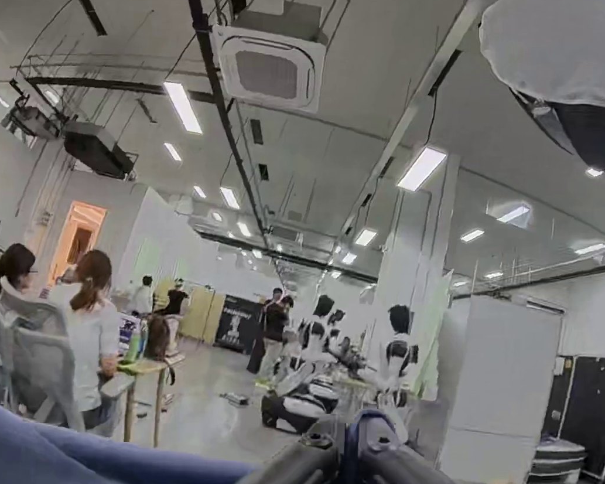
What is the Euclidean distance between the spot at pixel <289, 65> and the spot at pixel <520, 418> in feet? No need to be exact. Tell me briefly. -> Just about 13 feet.
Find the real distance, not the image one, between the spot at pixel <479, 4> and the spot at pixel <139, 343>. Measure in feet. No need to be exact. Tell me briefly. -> Straight line: 12 feet.
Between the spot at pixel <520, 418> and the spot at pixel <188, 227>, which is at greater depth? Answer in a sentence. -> The more distant is the spot at pixel <188, 227>.
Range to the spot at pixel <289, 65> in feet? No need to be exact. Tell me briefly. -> 9 feet from the camera.
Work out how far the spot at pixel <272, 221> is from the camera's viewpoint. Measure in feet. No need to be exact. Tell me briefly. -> About 29 feet from the camera.
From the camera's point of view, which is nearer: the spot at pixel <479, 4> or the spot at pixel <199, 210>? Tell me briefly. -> Going with the spot at pixel <479, 4>.
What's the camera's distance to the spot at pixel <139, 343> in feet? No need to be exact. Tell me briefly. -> Depth: 6 feet.
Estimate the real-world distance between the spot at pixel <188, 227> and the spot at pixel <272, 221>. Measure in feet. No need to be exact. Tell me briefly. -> Looks like 7 feet.
